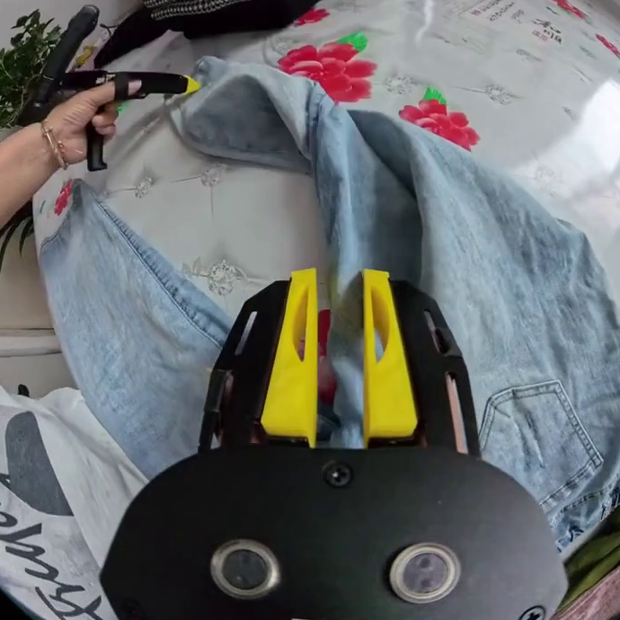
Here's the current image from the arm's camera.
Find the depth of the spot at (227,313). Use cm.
18 centimetres
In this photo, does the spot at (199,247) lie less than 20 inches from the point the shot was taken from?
yes
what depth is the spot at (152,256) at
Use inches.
8 inches
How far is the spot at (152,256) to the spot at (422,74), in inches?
12 inches
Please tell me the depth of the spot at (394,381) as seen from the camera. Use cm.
7 centimetres
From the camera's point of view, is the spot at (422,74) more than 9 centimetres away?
yes
